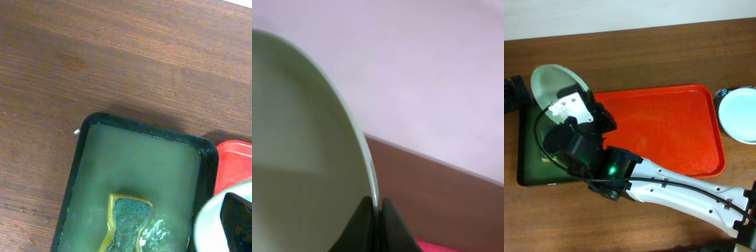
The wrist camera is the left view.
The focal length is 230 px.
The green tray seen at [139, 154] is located 9.4 in from the end effector's fingertips.
